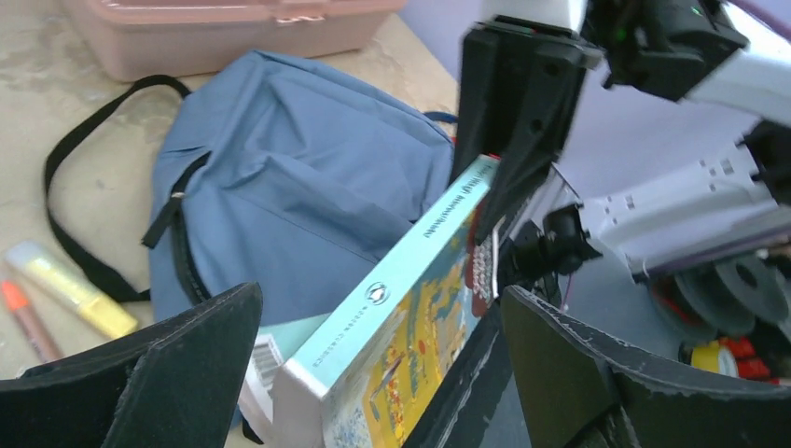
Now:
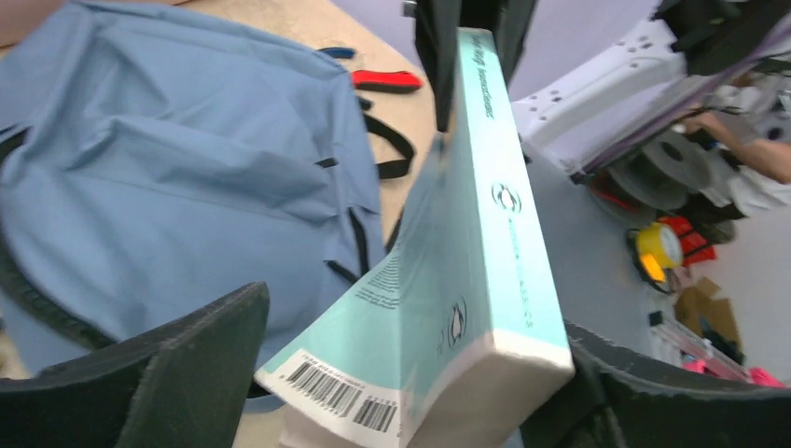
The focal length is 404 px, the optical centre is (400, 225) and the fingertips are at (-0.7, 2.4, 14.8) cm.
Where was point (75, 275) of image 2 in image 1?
[221, 277]
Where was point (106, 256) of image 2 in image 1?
[240, 261]
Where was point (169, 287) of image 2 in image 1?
[274, 295]
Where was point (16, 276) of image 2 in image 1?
[191, 273]
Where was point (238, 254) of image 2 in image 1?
[330, 284]
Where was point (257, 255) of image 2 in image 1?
[344, 288]
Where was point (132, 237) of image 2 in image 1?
[258, 249]
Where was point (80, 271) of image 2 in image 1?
[224, 274]
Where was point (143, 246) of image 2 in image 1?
[264, 258]
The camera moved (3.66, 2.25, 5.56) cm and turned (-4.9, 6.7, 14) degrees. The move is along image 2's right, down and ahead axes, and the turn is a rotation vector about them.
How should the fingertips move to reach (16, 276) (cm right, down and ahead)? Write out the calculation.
In image 1: (191, 273)
Lens distortion: small
With the camera's turn undone = (191, 273) rotated by (4.9, -6.7, -14) degrees = (146, 298)
Parallax in x = 146 - 16 = 130 px
Pixels from centre = 146 - 400 = -254 px
Depth = (focal length · move right - pixels from centre · move ahead) / parallax = (404 · 3.66 - (-254) · 5.56) / 130 = (1478.64 - (-1412.24)) / 130 = 2890.88 / 130 = 22.2 cm
Right of the camera ≈ -21.4 cm
Down from the camera ≈ 2.9 cm
From the fingertips = (right, down, depth) - fingertips = (-21.4, 2.9, 22.2) - (-0.7, 2.4, 14.8) = (-20.7, 0.5, 7.4) cm
Between the fingers? no
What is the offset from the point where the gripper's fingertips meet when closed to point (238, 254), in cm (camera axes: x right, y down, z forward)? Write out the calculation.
In image 1: (330, 284)
Lens distortion: small
With the camera's turn undone = (330, 284) rotated by (4.9, -6.7, -14) degrees = (294, 272)
Parallax in x = 294 - 238 = 56 px
Pixels from centre = 294 - 400 = -106 px
Depth = (focal length · move right - pixels from centre · move ahead) / parallax = (404 · 3.66 - (-106) · 5.56) / 56 = (1478.64 - (-589.36)) / 56 = 2068 / 56 = 36.9 cm
Right of the camera ≈ -15.0 cm
Down from the camera ≈ 2.7 cm
From the fingertips = (right, down, depth) - fingertips = (-15.0, 2.7, 36.9) - (-0.7, 2.4, 14.8) = (-14.3, 0.3, 22.1) cm
Between the fingers? no
